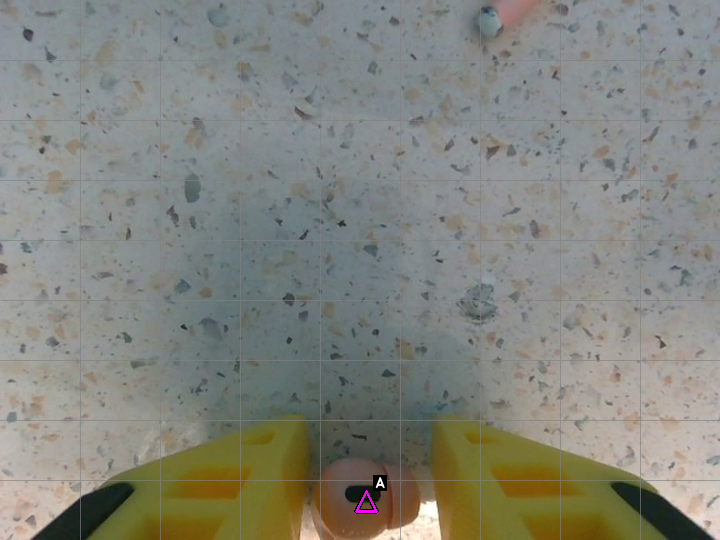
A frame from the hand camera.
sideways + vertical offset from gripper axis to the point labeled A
Left 0.0 cm, down 0.7 cm
